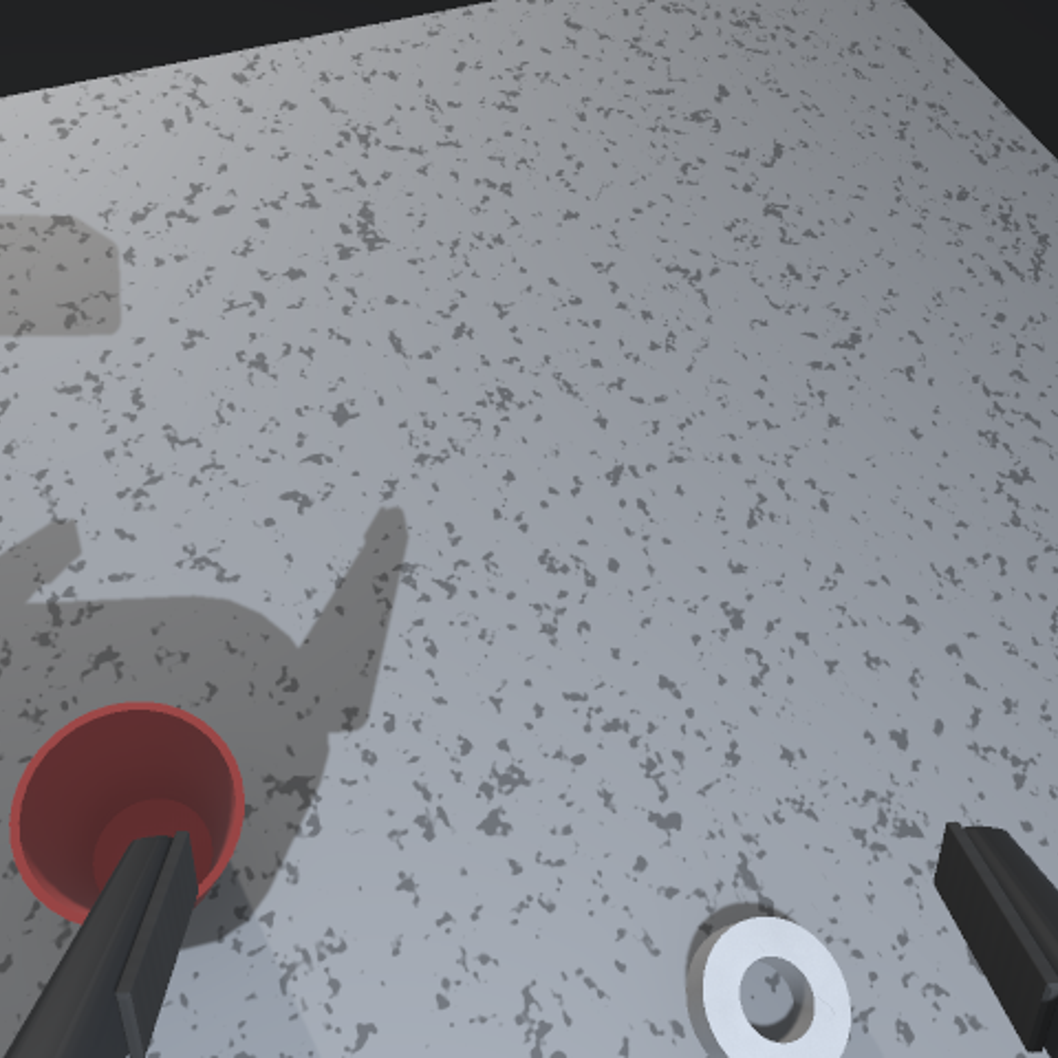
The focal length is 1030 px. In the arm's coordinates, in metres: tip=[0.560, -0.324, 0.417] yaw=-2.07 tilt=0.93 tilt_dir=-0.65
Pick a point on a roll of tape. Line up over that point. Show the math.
Roll of tape: at (801, 973)
Spot straight below the gripper: (357, 1006)
Offset right in the picture ~ 0.180 m
Offset up in the picture ~ 0.010 m
Picture right, in the arm's axes = (cos(yaw), sin(yaw)) = (cos(-2.07), sin(-2.07)) = (-0.479, -0.878)
Picture up, in the arm's axes = (-sin(yaw), cos(yaw)) = (0.878, -0.479)
Move = offset right * picture right + offset up * picture up = 0.180 * (-0.479, -0.878) + 0.010 * (0.878, -0.479) = (-0.077, -0.163) m
Target = tip + move = (0.560, -0.324) + (-0.077, -0.163) = (0.483, -0.487) m
Distance to move = sqrt((-0.077)**2 + (-0.163)**2) = 0.180 m
Lined up before the move (within 0.02 m)? 0.180 >= 0.02, so no
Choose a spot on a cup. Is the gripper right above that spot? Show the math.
Cup: at (122, 799)
Spot straight below the gripper: (357, 1006)
Offset right in the picture ~ -0.098 m
Offset up in the picture ~ 0.075 m
Picture right, in the arm's axes = (cos(yaw), sin(yaw)) = (cos(-2.07), sin(-2.07)) = (-0.479, -0.878)
Picture up, in the arm's axes = (-sin(yaw), cos(yaw)) = (0.878, -0.479)
Move = offset right * picture right + offset up * picture up = -0.098 * (-0.479, -0.878) + 0.075 * (0.878, -0.479) = (0.113, 0.050) m
Target = tip + move = (0.560, -0.324) + (0.113, 0.050) = (0.673, -0.274) m
Distance to move = sqrt(0.113**2 + 0.050**2) = 0.124 m
Lined up (within 0.02 m)? 0.124 >= 0.02, so no
